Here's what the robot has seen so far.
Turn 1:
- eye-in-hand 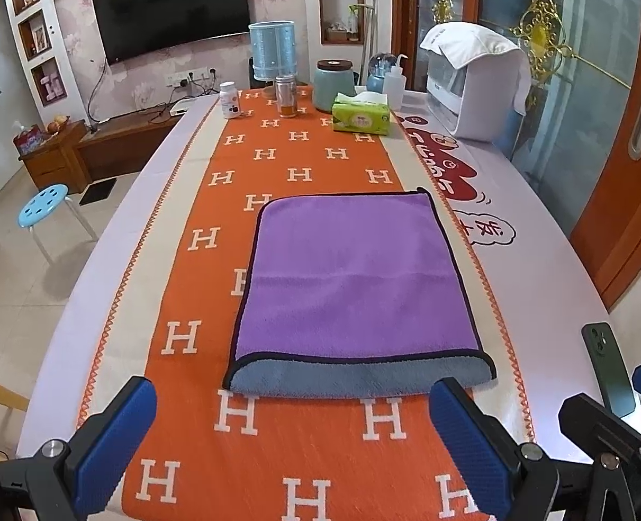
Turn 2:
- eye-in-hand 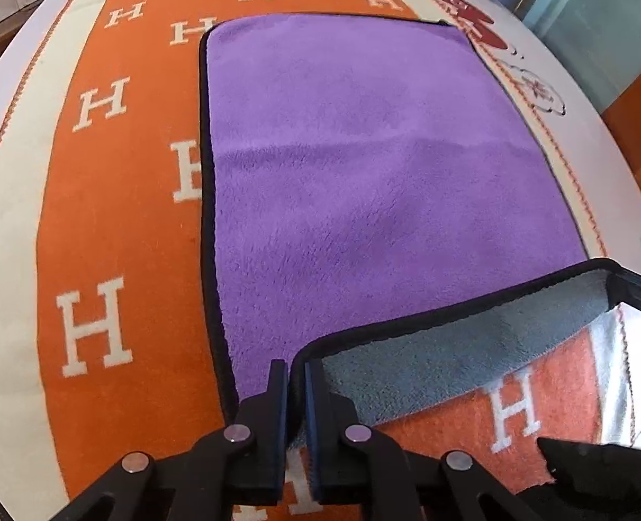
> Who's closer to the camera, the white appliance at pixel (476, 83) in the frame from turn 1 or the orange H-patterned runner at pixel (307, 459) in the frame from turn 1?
the orange H-patterned runner
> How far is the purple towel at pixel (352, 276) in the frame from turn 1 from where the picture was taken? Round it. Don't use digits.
forty-two centimetres
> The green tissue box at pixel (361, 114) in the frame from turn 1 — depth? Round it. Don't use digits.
sixty-nine centimetres
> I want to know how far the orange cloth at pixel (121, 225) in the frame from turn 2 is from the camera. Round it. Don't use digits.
sixteen centimetres
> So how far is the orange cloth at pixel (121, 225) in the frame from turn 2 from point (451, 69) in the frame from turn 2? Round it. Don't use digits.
thirty centimetres
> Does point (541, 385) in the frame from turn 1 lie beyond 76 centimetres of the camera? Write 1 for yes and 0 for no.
0
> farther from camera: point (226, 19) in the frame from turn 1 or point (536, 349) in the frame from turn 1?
point (226, 19) in the frame from turn 1
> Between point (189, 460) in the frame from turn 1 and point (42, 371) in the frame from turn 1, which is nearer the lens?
point (189, 460) in the frame from turn 1
